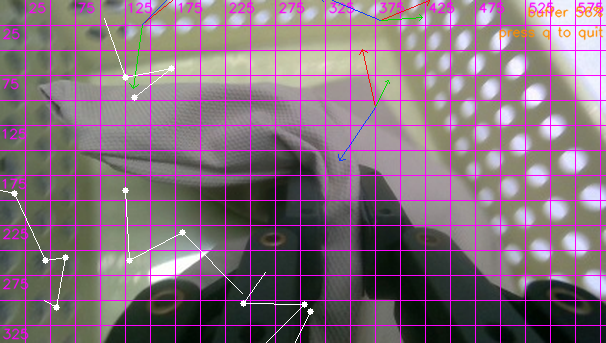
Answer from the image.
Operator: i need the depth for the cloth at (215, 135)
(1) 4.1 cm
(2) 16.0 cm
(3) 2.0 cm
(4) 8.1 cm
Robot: 4
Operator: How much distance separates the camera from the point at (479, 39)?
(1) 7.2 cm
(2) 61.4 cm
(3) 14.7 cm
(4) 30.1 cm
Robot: 3
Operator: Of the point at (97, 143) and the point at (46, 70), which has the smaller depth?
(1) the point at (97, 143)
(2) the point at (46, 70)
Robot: 1
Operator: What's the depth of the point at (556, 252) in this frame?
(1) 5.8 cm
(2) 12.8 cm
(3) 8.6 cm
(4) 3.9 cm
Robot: 2
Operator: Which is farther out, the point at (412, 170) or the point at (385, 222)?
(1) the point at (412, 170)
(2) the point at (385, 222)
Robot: 1
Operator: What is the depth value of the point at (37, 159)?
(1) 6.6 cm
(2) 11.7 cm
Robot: 2
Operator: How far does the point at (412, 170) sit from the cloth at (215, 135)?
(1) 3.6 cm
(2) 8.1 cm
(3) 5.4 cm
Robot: 2
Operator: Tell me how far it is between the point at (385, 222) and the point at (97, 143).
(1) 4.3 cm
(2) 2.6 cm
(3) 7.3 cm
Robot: 3
